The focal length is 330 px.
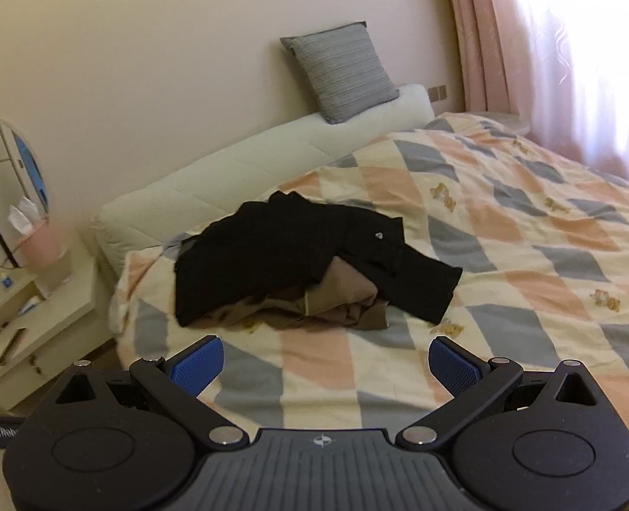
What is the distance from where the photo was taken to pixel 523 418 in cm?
5.5

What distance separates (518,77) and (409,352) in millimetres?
1706

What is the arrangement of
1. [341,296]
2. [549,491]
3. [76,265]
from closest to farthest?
[549,491], [341,296], [76,265]

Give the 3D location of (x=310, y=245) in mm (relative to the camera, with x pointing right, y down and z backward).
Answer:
(-7, -17, -569)

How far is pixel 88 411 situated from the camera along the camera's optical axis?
0.056m

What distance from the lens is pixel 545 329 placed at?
460 mm

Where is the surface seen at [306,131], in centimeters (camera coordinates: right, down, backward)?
(-3.3, -45.7, -115.0)

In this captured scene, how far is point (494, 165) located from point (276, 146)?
28.20 inches

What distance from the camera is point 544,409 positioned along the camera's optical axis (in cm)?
5.6

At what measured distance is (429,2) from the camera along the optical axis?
4.468ft

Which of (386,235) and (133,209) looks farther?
(133,209)

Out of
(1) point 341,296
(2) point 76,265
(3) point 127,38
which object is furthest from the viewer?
(2) point 76,265

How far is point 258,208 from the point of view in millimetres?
690

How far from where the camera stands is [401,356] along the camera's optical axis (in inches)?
20.44

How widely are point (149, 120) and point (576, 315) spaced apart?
1.315 m

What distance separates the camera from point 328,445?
55 millimetres

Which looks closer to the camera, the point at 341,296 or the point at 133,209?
the point at 341,296

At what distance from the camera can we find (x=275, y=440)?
5.6cm

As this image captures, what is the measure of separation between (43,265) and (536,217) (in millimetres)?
1481

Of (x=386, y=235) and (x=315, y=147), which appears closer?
(x=386, y=235)

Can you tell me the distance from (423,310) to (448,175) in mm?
380

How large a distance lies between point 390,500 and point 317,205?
2.135ft

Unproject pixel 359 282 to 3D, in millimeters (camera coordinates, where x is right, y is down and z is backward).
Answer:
(78, 47, -571)
